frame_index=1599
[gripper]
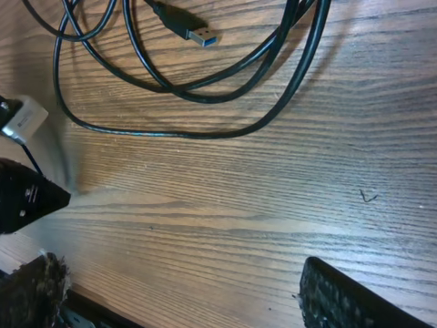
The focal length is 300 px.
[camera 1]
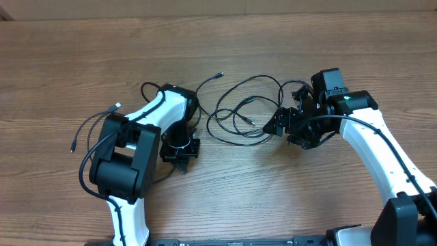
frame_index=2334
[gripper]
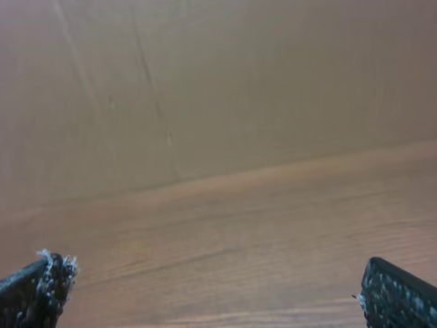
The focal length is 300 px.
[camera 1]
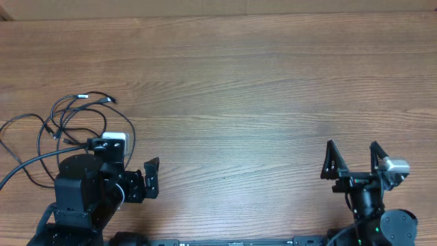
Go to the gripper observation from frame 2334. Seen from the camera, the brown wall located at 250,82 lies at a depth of 0.64 m.
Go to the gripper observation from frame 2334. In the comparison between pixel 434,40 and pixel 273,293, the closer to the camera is pixel 273,293.
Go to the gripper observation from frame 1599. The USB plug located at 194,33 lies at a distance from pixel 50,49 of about 0.17 m.
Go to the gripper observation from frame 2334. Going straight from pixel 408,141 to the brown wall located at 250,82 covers 0.40 m.
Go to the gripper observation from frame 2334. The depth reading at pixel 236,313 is 0.39 m.
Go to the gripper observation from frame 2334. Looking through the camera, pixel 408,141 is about 0.68 m away.
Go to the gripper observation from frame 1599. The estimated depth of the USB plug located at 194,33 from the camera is 0.18 m.
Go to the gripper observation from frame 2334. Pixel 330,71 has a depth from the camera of 0.62 m.
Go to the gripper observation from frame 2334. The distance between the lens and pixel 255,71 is 0.62 m.
